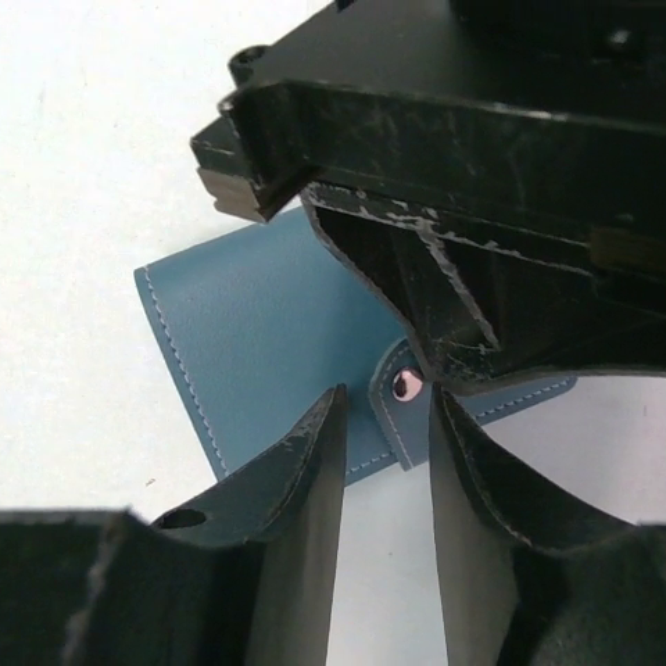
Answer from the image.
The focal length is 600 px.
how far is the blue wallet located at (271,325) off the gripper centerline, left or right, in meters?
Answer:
0.028 meters to the left
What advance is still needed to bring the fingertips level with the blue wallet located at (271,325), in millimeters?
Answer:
15 millimeters
